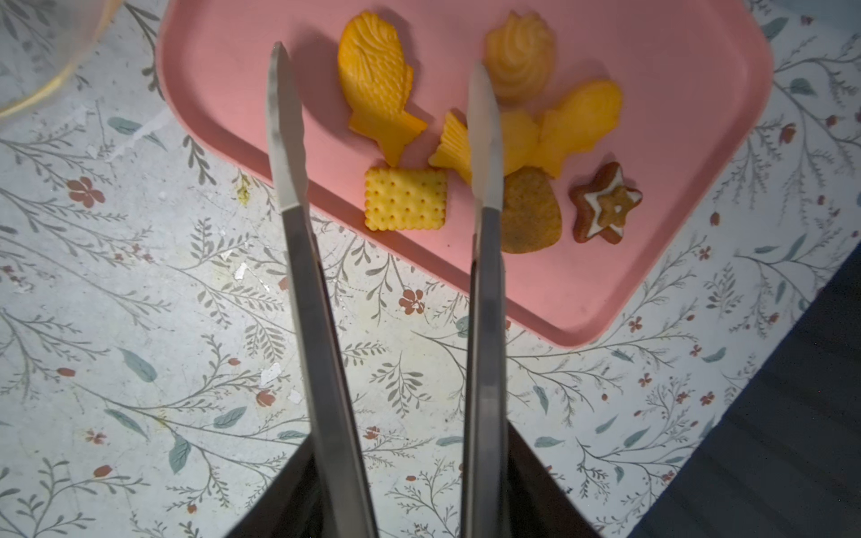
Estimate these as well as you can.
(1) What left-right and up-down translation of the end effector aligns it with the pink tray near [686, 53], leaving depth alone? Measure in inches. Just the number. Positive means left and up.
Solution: [-6.5, +4.5]
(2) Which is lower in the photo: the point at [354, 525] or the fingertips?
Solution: the point at [354, 525]
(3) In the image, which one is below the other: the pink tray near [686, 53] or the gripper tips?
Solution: the gripper tips
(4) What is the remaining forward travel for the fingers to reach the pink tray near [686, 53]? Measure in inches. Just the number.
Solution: 6.3
